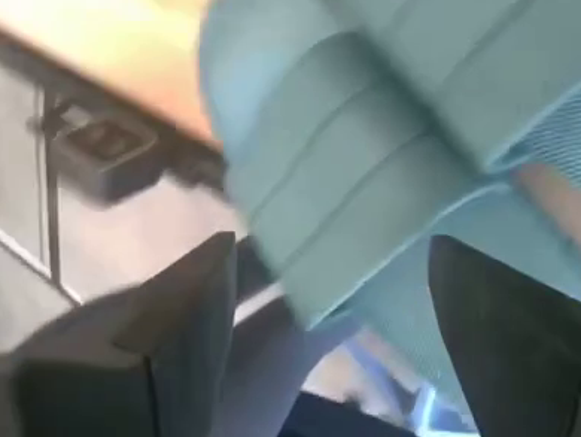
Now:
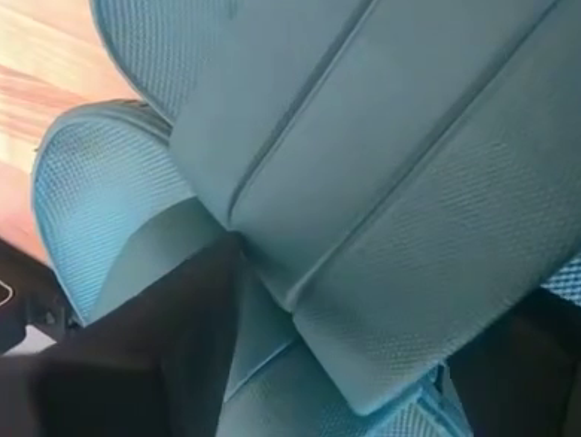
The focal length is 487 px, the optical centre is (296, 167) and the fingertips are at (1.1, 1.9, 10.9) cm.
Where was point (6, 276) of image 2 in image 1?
[146, 130]
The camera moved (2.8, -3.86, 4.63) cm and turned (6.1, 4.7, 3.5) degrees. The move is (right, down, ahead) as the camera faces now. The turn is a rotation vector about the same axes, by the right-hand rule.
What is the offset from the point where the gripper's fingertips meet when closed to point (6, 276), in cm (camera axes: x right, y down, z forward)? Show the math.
In image 1: (146, 130)
Lens distortion: small
Corrected for the turn = (146, 130) rotated by (-6.1, -4.7, -3.5) degrees = (101, 192)
Disparity in x = 101 - 6 = 95 px
Pixels from centre = 101 - 296 = -195 px
Depth = (focal length × move right - pixels from centre × move ahead) / disparity = (487 × 2.8 - (-195) × 4.63) / 95 = (1363.6 - (-902.85)) / 95 = 2266.45 / 95 = 23.9 cm
Right of the camera = (x - centre x) × depth / focal length = (6 - 296) × 23.9 / 487 = -14.2 cm
Down from the camera = (y - centre y) × depth / focal length = (276 - 167) × 23.9 / 487 = 5.3 cm
From the fingertips = (right, down, depth) - fingertips = (-14.2, 5.3, 23.9) - (1.1, 1.9, 10.9) = (-15.3, 3.4, 13.0) cm
Is that point where the fingertips would close? no
